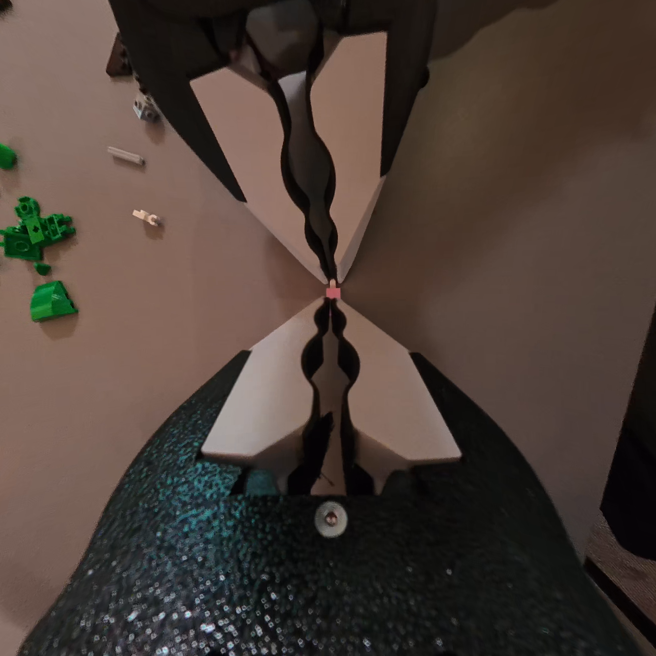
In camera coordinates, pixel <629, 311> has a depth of 14.8 cm.
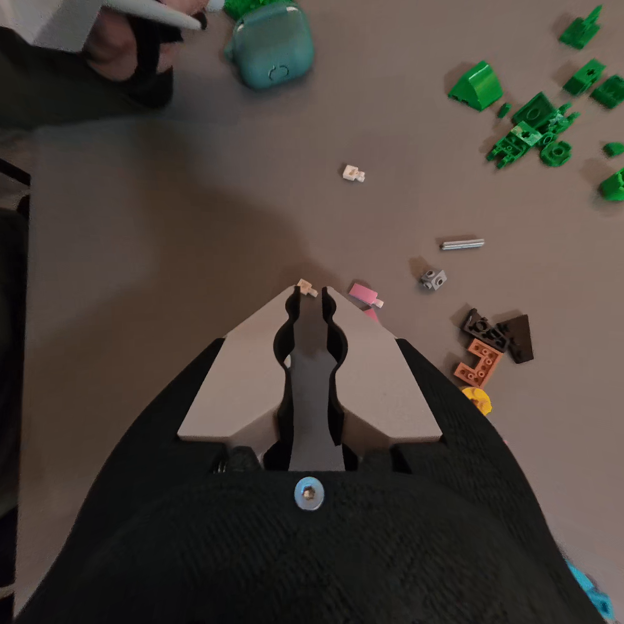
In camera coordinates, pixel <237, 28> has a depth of 18.5 cm.
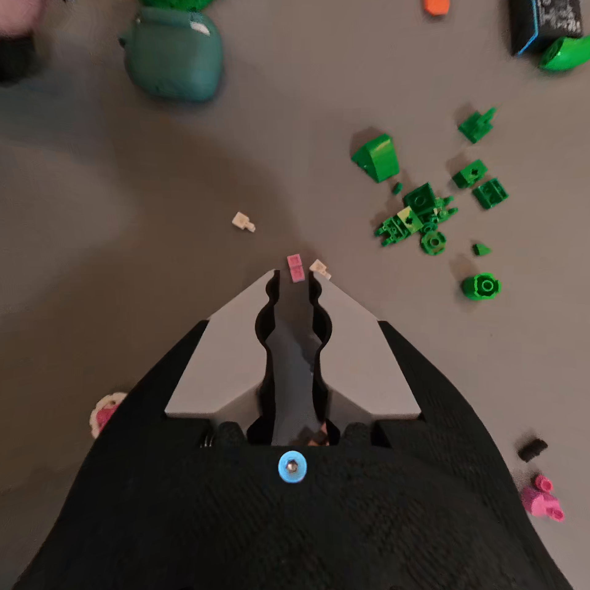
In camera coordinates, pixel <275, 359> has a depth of 15.3 cm.
